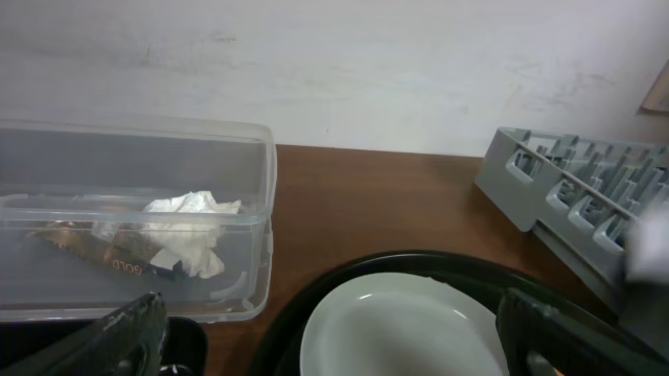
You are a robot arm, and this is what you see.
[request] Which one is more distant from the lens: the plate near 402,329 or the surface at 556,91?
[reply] It would be the surface at 556,91.
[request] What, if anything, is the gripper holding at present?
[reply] The gripper does not appear to be holding anything.
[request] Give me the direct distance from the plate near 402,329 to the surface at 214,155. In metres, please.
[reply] roughly 0.279 meters
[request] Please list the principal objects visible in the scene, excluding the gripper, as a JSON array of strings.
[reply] ["clear plastic container", "crumpled white tissue", "pale plate", "black round tray", "grey rack", "brown table"]
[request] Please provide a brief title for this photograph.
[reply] Robot gripper above a tabletop
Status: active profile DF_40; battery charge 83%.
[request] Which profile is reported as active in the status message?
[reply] The active profile is reported as DF_40.
